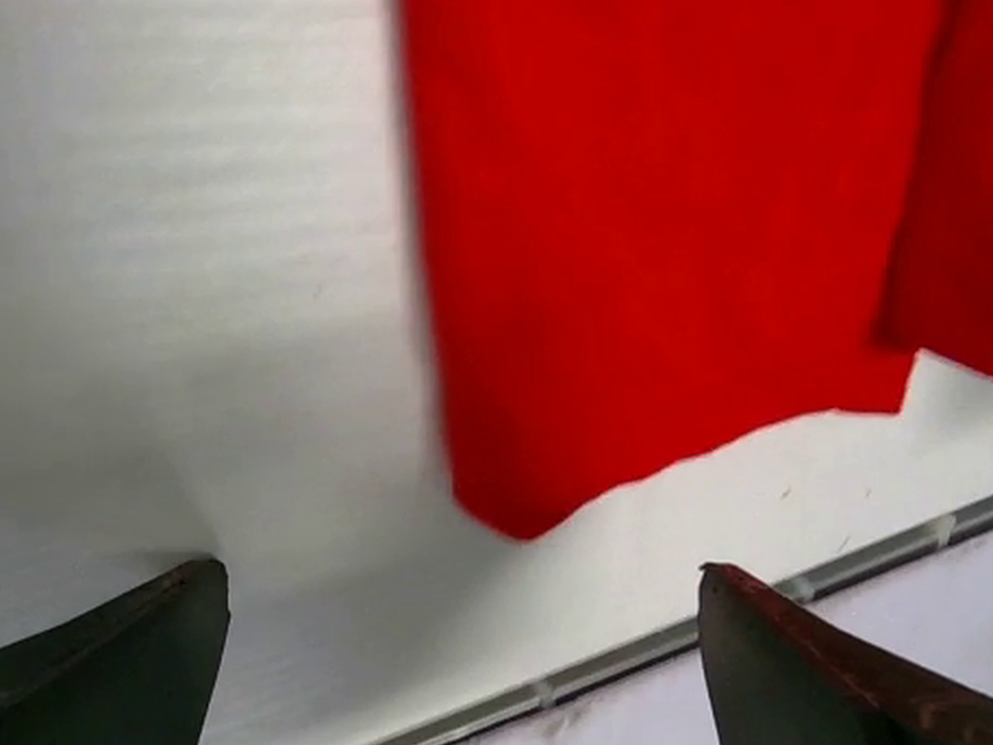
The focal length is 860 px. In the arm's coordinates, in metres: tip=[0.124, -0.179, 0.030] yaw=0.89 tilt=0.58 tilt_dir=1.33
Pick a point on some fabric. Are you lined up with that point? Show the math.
Fabric: at (724, 183)
Where the gripper would land: (401, 510)
Error right in the picture ≈ 0.066 m
Error up in the picture ≈ 0.054 m
Picture right, in the arm's axes = (cos(yaw), sin(yaw)) = (cos(0.89), sin(0.89)) = (0.629, 0.777)
Picture up, in the arm's axes = (-sin(yaw), cos(yaw)) = (-0.777, 0.629)
Move = error right * picture right + error up * picture up = 0.066 * (0.629, 0.777) + 0.054 * (-0.777, 0.629) = (0.000, 0.085) m
New position = tip + move = (0.124, -0.179) + (0.000, 0.085) = (0.124, -0.094) m
Distance to move = sqrt(0.000^2 + 0.085^2) = 0.085 m
Lined up (within 0.02 m)? 0.085 >= 0.02, so no
